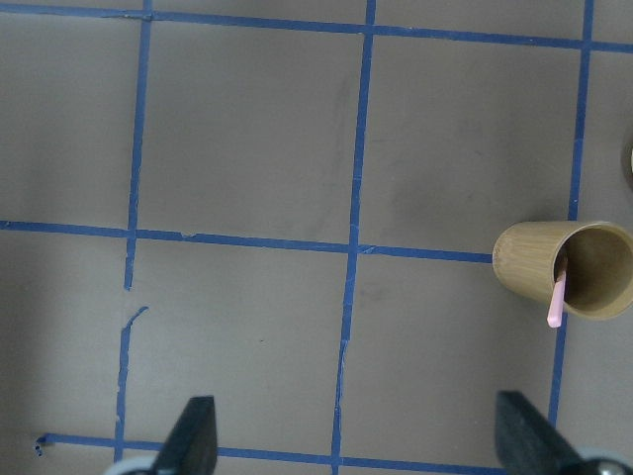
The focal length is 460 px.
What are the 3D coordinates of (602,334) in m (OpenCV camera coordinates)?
(0.311, 0.111, 0.505)

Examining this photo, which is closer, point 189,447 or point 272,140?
point 189,447

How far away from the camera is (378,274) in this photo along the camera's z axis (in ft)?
1.659

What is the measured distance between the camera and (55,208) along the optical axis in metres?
0.507

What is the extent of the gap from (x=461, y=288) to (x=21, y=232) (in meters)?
0.494

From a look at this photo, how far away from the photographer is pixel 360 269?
1.659ft

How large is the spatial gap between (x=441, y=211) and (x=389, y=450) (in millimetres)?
274

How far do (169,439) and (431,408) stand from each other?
44.7 centimetres

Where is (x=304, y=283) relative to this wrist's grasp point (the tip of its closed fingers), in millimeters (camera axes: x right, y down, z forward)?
(-31, -6, 348)

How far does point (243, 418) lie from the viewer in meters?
0.514

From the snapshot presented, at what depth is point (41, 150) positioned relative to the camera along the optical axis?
0.505 m

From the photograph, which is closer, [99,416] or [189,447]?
[189,447]

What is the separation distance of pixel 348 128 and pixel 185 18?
0.703 feet

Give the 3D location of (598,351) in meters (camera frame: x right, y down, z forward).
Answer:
(0.307, 0.130, 0.506)

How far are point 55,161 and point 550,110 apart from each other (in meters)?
0.546

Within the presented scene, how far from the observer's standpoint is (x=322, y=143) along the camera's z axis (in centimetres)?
50.1

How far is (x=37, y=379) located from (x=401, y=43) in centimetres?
55.3

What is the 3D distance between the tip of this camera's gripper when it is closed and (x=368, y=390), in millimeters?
371

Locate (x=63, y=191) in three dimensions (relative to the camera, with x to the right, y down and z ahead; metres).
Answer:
(-0.287, -0.048, 0.506)

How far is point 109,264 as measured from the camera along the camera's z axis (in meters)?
0.509

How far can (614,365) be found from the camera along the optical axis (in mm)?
506

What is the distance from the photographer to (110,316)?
0.511 m

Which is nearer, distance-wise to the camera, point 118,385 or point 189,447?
point 189,447

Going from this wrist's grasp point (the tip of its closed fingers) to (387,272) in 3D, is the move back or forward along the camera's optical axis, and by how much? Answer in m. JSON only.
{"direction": "forward", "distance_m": 0.346}

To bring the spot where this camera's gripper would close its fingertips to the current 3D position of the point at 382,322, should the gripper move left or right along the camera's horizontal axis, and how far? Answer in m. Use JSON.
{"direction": "right", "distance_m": 0.056}
